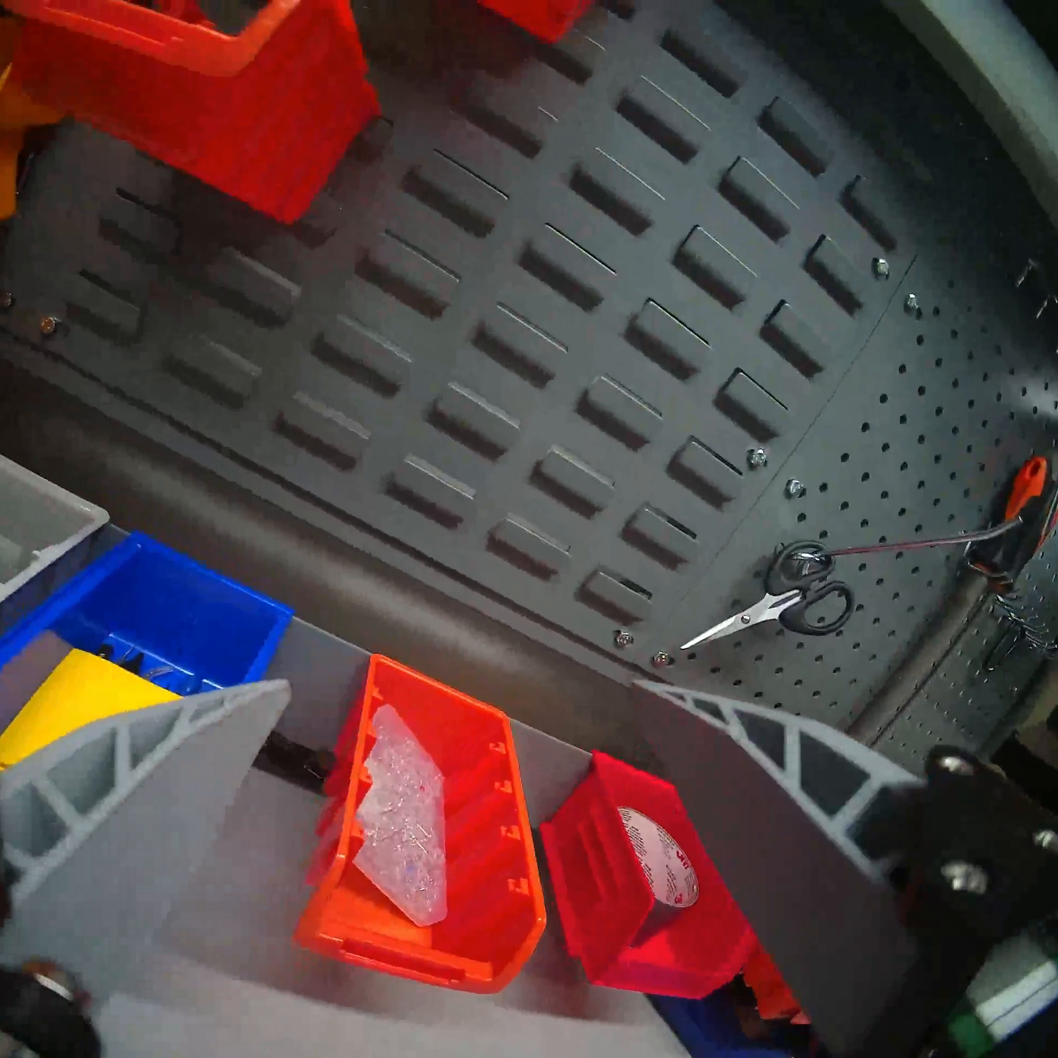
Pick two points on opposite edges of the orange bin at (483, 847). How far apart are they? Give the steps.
Actual size: about 15.8 cm
Edge pixels: (404, 977), (474, 699)
Size in pixels = sqrt((474 - 404)^2 + (977 - 699)^2) = 287 px
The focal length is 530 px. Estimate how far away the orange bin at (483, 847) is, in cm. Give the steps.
Distance from the camera = focal length * actual size / size in pixels = 530 * 15.8 / 287 = 29.2 cm
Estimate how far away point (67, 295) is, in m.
0.279
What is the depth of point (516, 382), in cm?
31.3
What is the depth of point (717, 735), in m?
0.081
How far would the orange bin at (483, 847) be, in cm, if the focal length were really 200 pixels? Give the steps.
Distance from the camera = focal length * actual size / size in pixels = 200 * 15.8 / 287 = 11.0 cm
